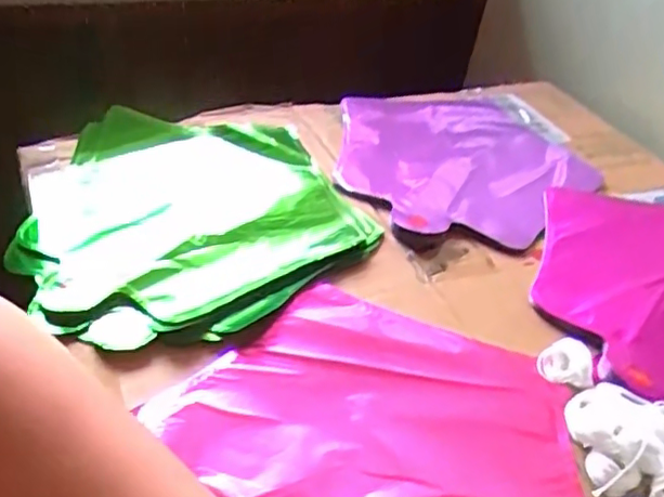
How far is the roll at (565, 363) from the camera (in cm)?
41.1
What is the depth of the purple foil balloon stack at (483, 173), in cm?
61.7
